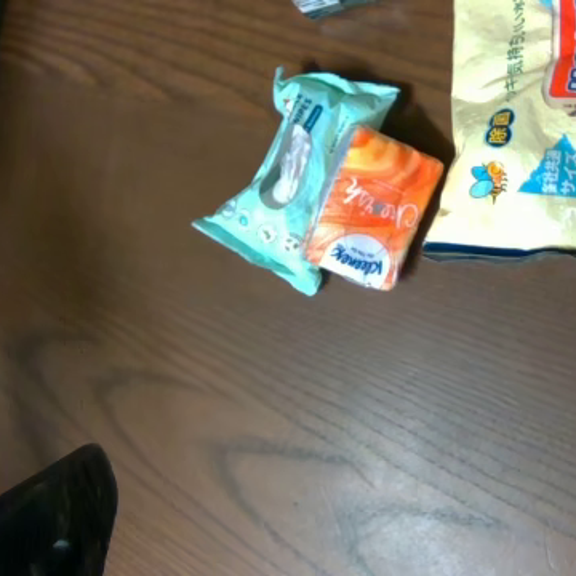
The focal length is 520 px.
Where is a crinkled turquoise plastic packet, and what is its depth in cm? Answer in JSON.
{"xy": [261, 224], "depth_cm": 28.8}
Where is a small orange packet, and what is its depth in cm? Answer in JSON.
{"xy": [386, 178], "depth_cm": 25.7}
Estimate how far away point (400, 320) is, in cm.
29.2
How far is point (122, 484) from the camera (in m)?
0.370
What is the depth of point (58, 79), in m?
0.401
